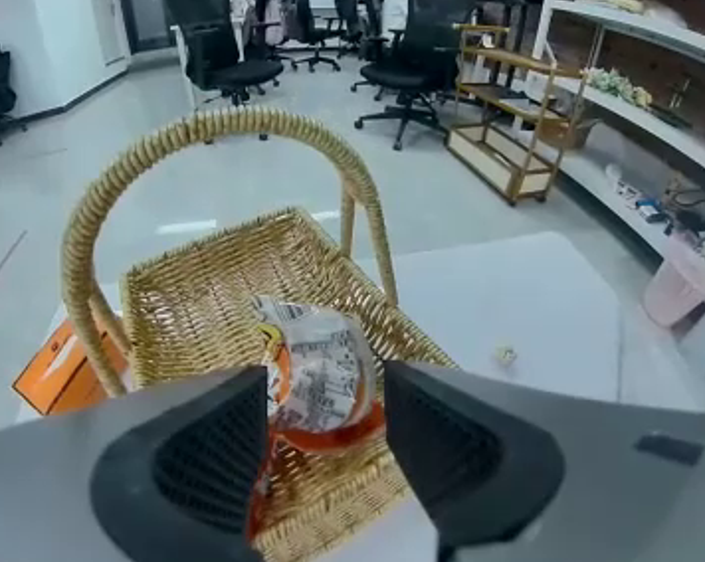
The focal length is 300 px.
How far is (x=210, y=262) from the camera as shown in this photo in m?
0.220

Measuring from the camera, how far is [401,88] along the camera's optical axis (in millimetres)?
1507

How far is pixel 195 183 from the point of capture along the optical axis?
4.608 feet

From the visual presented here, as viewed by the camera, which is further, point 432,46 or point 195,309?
point 432,46

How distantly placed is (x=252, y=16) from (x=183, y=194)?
6.436 feet

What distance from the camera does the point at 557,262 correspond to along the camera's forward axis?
543mm

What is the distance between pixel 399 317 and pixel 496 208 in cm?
145.2

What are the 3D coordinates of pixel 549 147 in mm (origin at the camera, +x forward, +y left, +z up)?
(1567, -1247, 774)

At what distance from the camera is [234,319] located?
0.209 m

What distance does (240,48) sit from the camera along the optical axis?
6.151 feet

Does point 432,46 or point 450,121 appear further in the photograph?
point 450,121

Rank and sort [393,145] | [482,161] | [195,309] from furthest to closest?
[393,145] → [482,161] → [195,309]

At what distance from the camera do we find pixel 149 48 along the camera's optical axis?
11.229 feet

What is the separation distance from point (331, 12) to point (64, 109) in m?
4.286

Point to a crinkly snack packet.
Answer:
[315,378]

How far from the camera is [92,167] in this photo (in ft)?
4.893

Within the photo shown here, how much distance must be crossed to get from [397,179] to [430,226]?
0.397 m

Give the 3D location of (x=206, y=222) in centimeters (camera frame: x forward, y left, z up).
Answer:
(121.3, 64.3, 24.2)
